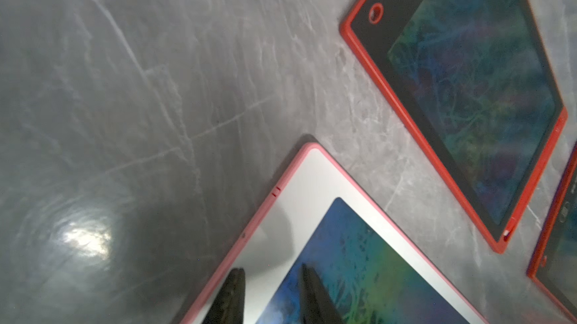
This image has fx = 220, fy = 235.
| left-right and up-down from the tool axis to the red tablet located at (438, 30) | right: 10cm / up: 9cm |
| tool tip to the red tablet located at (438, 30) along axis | 9cm |
